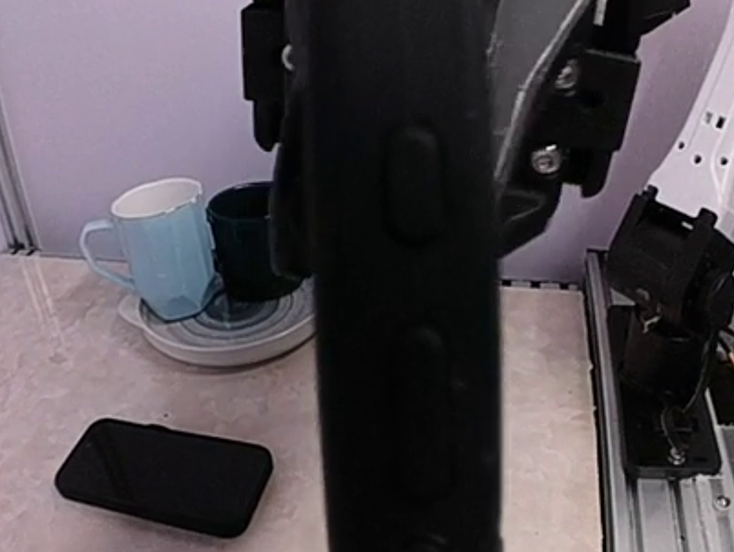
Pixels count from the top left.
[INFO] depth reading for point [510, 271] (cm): 69
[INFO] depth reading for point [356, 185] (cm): 4
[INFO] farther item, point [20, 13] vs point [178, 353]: point [20, 13]
